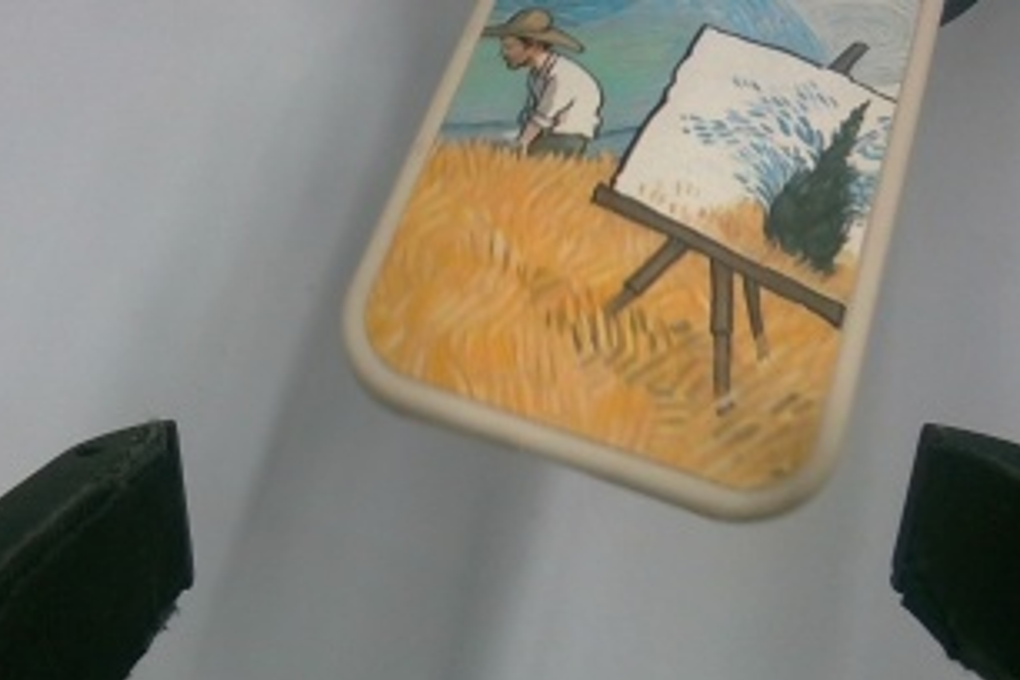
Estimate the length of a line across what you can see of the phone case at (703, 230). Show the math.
Physical size ≈ 7.8 cm
Edges: (409, 164), (877, 270)
Apparent size = sqrt((877 - 409)^2 + (270 - 164)^2) = 480 px
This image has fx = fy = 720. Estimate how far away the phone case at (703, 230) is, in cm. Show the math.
Distance = focal length * physical size / apparent size = 720 * 7.8 / 480 = 11.7 cm
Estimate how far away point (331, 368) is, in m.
0.24
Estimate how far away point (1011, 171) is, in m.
0.25
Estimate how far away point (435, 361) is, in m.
0.11
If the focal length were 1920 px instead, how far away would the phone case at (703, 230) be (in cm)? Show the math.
Distance = focal length * physical size / apparent size = 1920 * 7.8 / 480 = 31.2 cm
